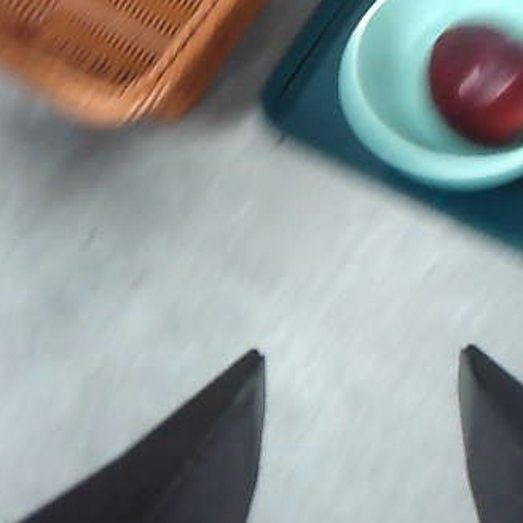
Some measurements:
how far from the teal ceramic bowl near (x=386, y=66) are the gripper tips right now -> About 10.6 inches.
